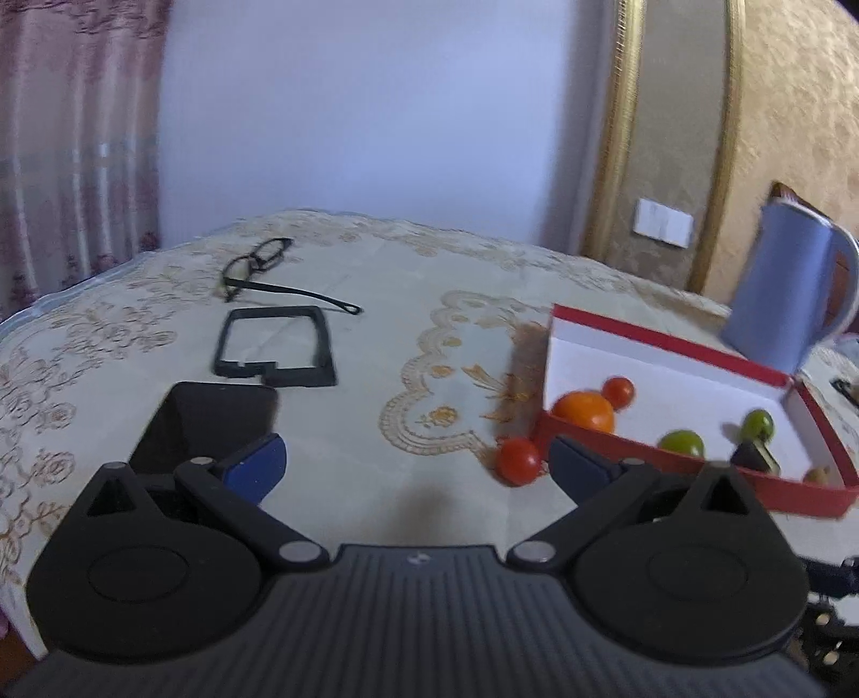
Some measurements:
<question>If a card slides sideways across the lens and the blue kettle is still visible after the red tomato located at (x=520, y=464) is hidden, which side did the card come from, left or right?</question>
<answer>Left.</answer>
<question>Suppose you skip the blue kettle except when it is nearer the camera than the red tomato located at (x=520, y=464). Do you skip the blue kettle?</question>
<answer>Yes.</answer>
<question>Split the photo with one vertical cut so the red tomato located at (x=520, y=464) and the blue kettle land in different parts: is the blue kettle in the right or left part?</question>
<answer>Right.</answer>
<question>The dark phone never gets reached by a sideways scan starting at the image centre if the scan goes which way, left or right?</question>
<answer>Right.</answer>
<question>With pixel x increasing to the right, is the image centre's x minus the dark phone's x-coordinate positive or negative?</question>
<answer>Positive.</answer>
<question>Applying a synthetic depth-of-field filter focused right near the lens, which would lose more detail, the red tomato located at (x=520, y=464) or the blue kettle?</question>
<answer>The blue kettle.</answer>
